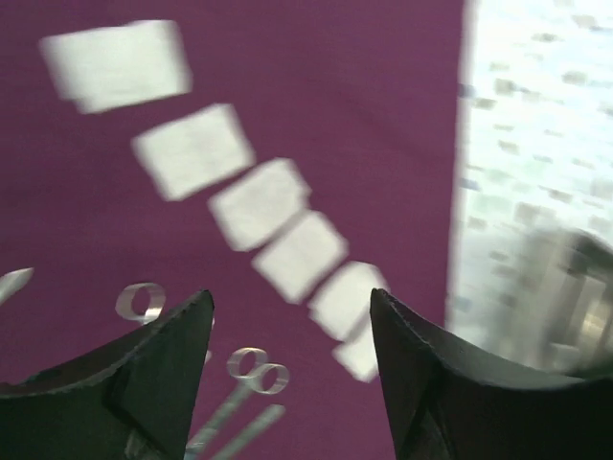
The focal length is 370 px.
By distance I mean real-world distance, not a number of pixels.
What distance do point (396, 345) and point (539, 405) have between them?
6.5cm

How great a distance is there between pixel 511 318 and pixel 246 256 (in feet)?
1.042

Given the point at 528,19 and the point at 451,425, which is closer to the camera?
the point at 451,425

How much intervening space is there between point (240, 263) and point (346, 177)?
11.3cm

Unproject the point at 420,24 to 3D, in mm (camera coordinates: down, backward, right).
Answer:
(-182, -323, 94)

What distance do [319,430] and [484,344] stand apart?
20.6cm

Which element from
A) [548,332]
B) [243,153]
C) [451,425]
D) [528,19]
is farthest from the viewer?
[548,332]

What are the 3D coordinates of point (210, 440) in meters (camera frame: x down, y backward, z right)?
(0.171, -0.306, -0.085)

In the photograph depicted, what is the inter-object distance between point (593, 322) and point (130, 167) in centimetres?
55.9

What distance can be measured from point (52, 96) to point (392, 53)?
10.08 inches

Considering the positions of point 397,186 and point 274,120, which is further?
point 397,186

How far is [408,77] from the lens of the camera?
326 millimetres

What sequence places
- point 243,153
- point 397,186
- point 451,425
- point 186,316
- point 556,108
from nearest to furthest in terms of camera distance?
point 451,425, point 186,316, point 243,153, point 397,186, point 556,108

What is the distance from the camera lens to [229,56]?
0.883 ft

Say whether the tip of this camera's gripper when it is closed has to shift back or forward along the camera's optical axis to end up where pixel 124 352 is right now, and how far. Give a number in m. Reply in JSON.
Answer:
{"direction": "back", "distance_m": 0.063}

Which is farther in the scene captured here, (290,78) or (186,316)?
(290,78)

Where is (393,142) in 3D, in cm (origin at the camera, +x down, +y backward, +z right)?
(-8.0, -33.1, 7.1)

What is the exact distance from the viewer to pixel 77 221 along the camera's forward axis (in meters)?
0.248

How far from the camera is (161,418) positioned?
94 millimetres

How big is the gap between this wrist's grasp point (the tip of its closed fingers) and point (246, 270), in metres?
0.155

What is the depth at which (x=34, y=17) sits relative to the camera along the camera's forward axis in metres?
0.224

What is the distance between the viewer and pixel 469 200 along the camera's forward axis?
1.232 ft

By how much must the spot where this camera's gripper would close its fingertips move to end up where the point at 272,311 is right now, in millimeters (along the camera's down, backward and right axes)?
(41, -162, -25)

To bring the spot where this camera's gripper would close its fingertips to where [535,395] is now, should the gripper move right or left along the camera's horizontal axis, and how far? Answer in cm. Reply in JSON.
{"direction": "right", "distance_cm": 3.5}

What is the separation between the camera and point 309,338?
12.88 inches

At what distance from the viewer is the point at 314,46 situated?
29.1cm

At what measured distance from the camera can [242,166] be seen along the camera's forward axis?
0.284 meters
